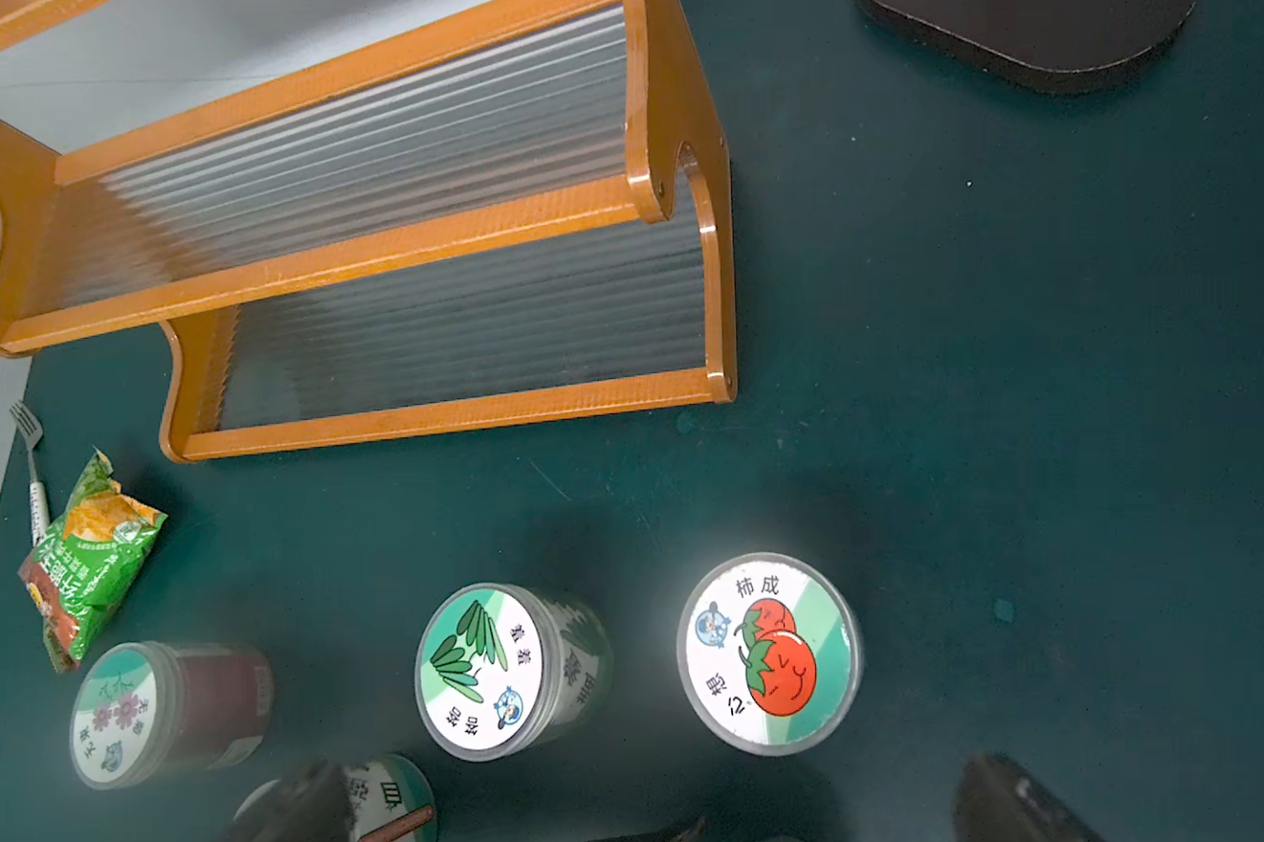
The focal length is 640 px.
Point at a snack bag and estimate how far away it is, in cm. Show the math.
Location: (80, 567)
Edges: (43, 538), (126, 591)
Size in pixels = sqrt((126 - 43)^2 + (591 - 538)^2) = 98 px
Real size: about 8.7 cm
Depth = focal length * real size / size in pixels = 640 * 8.7 / 98 = 56.8 cm
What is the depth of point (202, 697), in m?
0.443
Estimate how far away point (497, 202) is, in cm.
33.9
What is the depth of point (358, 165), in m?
0.393
